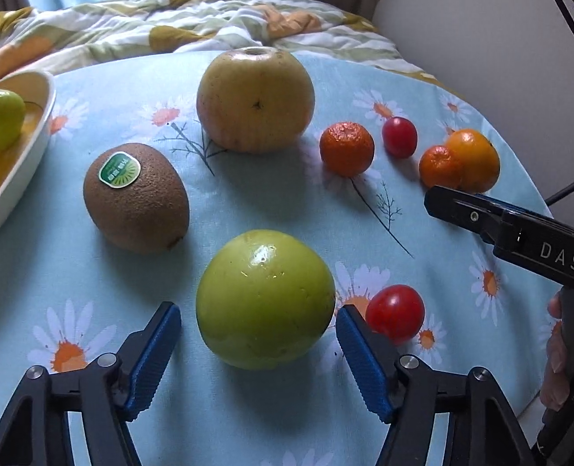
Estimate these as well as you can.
point (238, 416) depth from viewpoint: 10.3 cm
3D dist point (300, 73) to point (197, 63): 13.1 cm
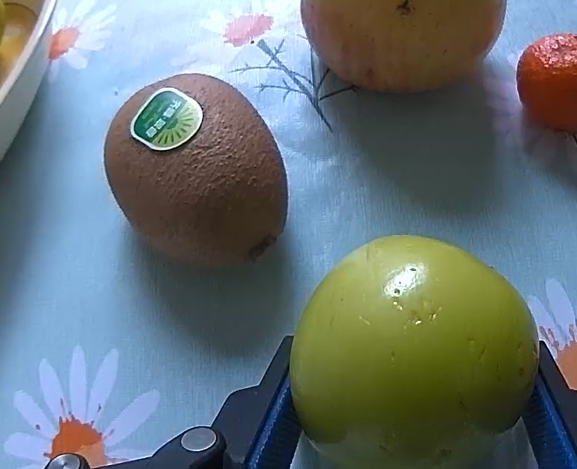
point (537, 398) depth from viewpoint: 8.9 cm
3D dist point (184, 15) to point (537, 398): 20.1 cm
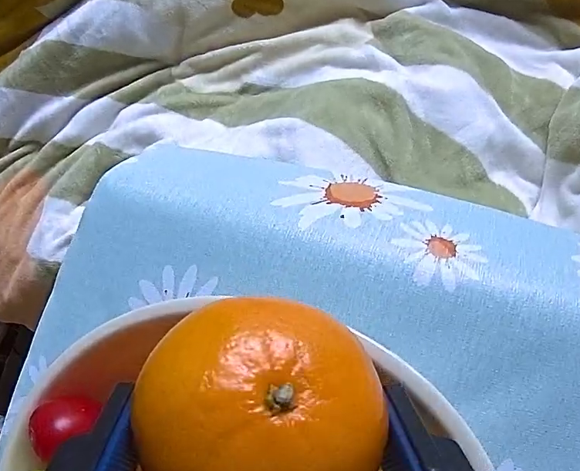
point (550, 379) depth from viewpoint: 14.4 cm
3D dist point (220, 166) to point (146, 432): 16.1 cm
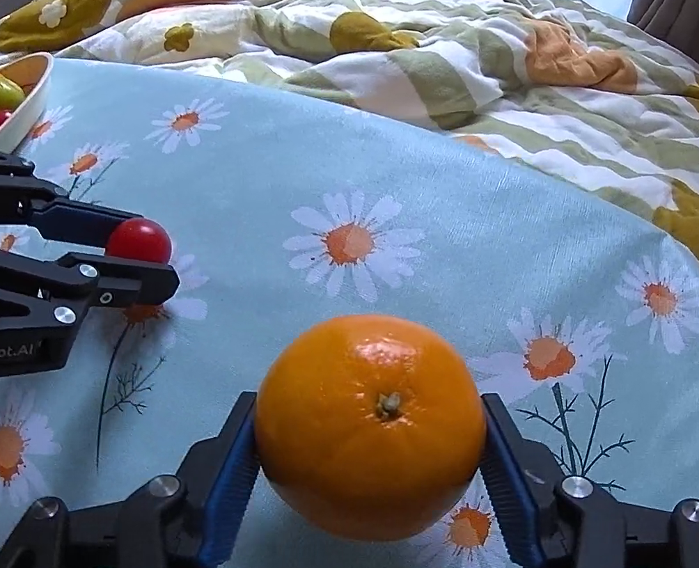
point (595, 266) depth from viewpoint: 17.8 cm
3D dist point (361, 523) to point (104, 303): 11.4 cm
